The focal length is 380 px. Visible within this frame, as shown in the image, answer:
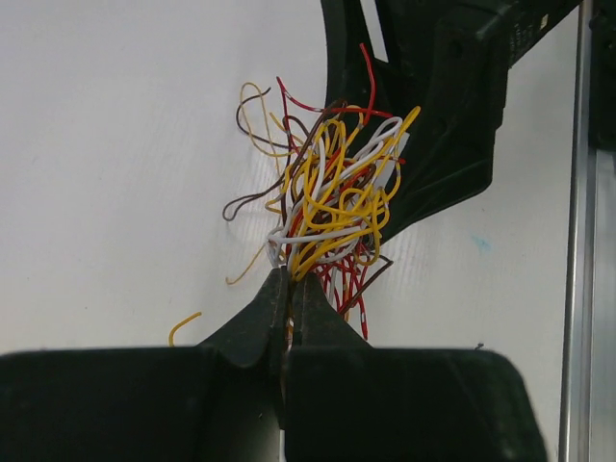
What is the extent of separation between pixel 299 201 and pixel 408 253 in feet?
0.61

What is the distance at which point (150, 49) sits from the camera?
334 millimetres

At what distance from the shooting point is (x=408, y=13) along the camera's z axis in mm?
172

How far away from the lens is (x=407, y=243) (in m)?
0.31

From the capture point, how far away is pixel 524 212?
12.90 inches

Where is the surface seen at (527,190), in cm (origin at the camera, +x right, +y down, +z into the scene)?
(19.3, -4.1, 33.3)

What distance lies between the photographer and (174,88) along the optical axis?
0.33m

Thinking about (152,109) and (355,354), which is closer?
(355,354)

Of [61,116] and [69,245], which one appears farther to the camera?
[61,116]

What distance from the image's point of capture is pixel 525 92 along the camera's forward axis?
0.35m

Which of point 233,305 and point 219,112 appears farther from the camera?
point 219,112

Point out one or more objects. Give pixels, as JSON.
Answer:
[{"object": "cables", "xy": [333, 203]}]

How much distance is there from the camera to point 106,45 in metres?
0.33

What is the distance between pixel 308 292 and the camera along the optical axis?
4.57 inches

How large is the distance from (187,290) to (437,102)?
8.73 inches

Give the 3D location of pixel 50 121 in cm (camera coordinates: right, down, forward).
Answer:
(-21.8, -9.6, 31.2)

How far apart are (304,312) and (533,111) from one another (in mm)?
357

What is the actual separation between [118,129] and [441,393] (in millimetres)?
348
